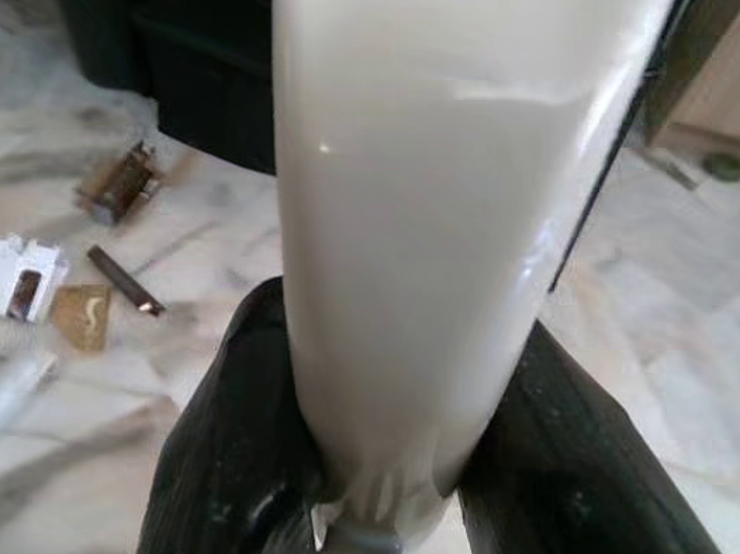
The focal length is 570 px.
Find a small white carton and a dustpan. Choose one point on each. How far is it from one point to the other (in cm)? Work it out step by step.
Small white carton: pixel (16, 274), depth ~ 93.2 cm
Dustpan: pixel (446, 200), depth ~ 6.4 cm
Gap across the image ~ 49.8 cm
Depth gap = 93.2 - 6.4 = 86.8 cm
Straight-line distance = sqrt(gap across the image**2 + depth gap**2) = sqrt(49.8**2 + 86.8**2) = 100.1 cm
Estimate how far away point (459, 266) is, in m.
0.067
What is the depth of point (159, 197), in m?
1.144
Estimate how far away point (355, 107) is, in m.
0.062
